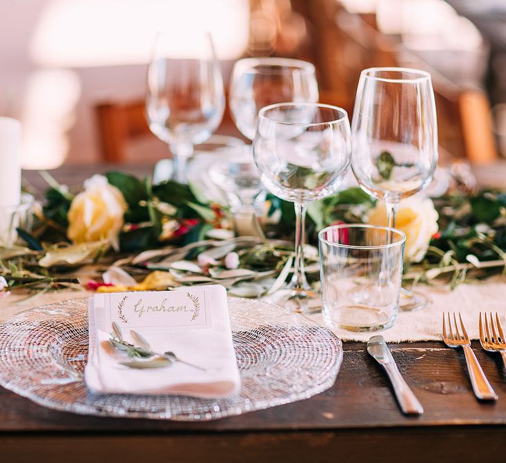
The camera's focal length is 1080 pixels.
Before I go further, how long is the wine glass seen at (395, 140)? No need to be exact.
0.22 m
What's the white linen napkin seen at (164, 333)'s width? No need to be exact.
0.11 m
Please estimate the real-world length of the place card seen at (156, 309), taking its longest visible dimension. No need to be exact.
0.10 m
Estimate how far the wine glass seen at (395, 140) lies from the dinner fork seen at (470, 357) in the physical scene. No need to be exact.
0.22 m
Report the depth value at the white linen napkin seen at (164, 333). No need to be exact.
0.89 m
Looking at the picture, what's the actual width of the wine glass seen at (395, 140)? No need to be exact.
0.08 m
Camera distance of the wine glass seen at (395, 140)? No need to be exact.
1.00 m
